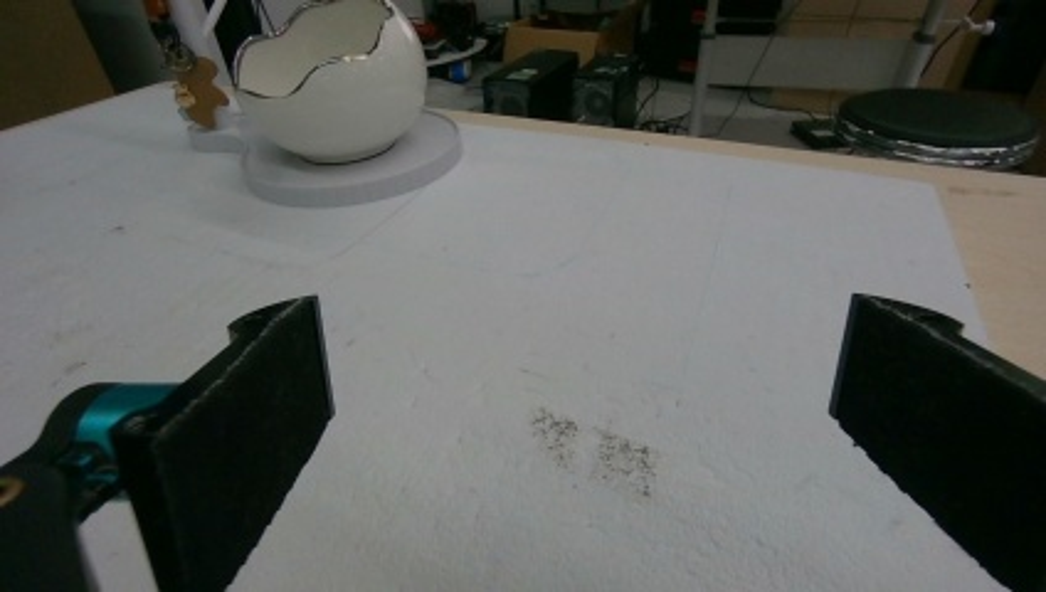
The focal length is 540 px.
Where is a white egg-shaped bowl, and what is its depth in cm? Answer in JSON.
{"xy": [331, 75], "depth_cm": 32.9}
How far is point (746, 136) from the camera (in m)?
2.05
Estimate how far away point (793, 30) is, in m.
2.02
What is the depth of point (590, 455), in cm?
19.9
